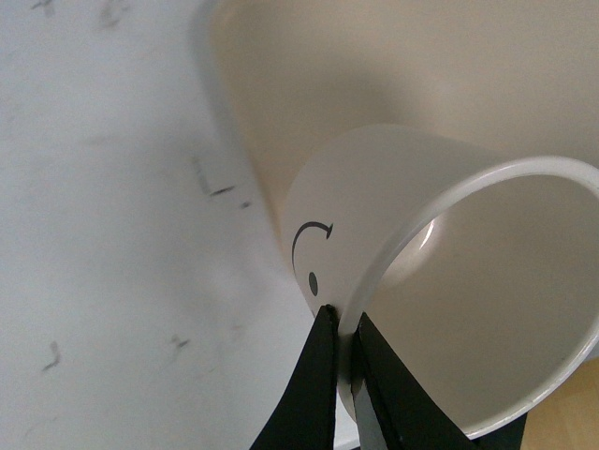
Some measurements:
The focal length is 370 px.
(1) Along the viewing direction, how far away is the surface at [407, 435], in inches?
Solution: 2.4 in
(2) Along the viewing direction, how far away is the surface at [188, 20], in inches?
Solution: 10.3 in
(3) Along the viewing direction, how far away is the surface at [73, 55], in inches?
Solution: 10.2 in
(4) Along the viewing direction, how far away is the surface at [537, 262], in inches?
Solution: 5.3 in
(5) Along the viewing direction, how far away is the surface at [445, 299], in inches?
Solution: 6.6 in
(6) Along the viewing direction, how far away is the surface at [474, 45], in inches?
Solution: 10.4 in
